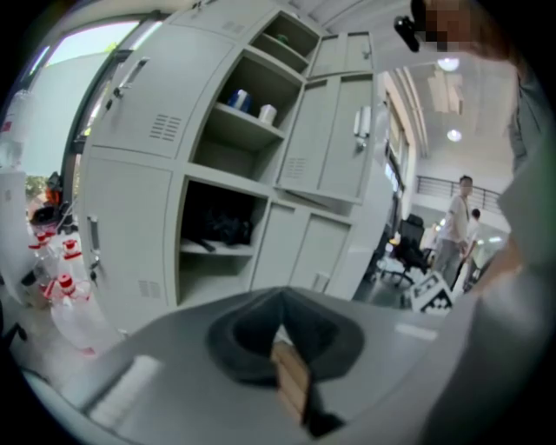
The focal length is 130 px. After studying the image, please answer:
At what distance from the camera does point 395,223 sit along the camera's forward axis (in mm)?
1812

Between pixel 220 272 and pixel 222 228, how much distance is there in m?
0.35

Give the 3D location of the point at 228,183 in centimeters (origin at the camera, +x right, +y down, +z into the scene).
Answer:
(-13.1, -10.3, 32.7)

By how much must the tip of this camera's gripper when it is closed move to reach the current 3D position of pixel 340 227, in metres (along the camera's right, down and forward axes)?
(0.134, -0.043, 0.177)

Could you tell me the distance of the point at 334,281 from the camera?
287 mm

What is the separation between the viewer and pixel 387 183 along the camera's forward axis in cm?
69.9

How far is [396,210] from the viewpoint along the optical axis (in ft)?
5.73

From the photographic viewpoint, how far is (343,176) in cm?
27.7

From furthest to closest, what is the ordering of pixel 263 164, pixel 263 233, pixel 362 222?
pixel 362 222 > pixel 263 164 > pixel 263 233

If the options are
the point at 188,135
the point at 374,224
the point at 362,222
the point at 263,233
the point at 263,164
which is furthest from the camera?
the point at 374,224

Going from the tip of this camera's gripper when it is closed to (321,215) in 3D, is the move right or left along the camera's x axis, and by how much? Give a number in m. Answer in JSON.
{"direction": "right", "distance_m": 0.094}

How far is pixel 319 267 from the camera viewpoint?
1.025ft

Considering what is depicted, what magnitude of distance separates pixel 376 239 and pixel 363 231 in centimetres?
29.0

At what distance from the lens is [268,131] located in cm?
40.3

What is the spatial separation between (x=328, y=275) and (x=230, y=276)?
0.50 m

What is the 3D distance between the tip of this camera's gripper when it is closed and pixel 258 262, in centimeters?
34.4

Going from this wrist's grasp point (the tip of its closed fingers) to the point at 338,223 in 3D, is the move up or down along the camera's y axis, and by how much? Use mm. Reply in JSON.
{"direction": "up", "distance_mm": 51}

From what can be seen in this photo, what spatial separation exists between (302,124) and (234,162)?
0.42 m

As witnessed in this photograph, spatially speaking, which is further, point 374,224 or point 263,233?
point 374,224

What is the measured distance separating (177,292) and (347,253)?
0.52m

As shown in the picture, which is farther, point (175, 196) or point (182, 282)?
point (182, 282)

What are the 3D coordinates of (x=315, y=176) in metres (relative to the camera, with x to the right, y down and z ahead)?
(0.094, -0.116, 0.315)

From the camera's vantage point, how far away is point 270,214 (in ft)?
1.35

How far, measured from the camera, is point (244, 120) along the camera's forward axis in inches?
13.76

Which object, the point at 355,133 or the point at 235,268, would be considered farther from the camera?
the point at 235,268

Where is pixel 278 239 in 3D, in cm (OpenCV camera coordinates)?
(0.0, 5.0, 38.6)

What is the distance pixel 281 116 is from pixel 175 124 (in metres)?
0.43
